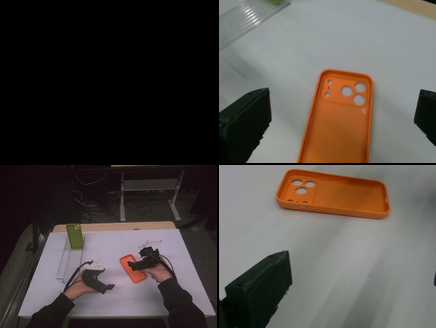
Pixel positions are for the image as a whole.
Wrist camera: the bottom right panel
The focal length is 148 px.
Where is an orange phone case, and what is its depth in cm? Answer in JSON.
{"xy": [342, 193], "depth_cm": 22.1}
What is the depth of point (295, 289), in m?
0.14
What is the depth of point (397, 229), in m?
0.20
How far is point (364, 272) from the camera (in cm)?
15.9
